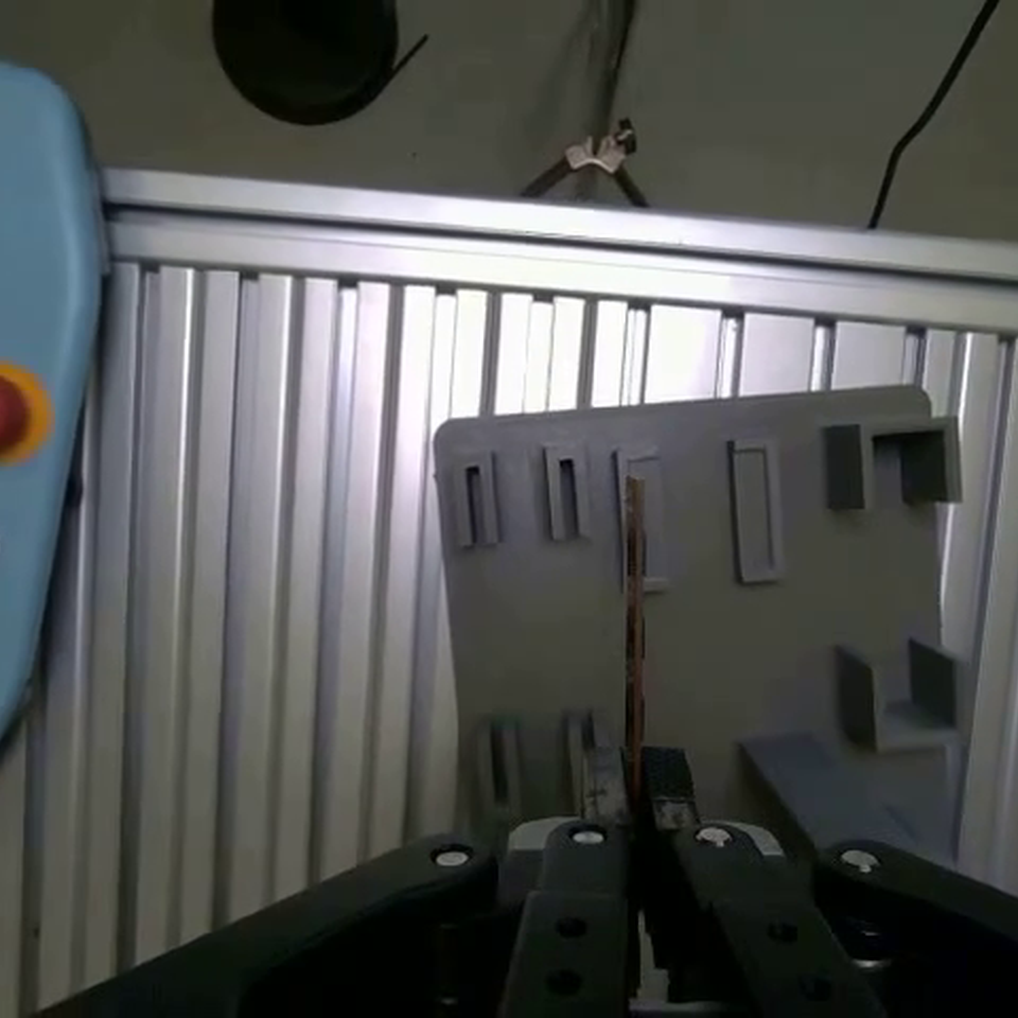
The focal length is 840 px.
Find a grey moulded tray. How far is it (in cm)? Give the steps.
Location: (794, 624)
Edge pixels: (455, 650), (938, 621)
Apparent size = sqrt((938 - 455)^2 + (650 - 621)^2) = 484 px
Real size: about 20.4 cm
Depth = focal length * real size / apparent size = 840 * 20.4 / 484 = 35.4 cm
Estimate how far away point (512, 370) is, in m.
0.343
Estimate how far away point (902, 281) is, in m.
0.348
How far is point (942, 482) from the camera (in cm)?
31.6
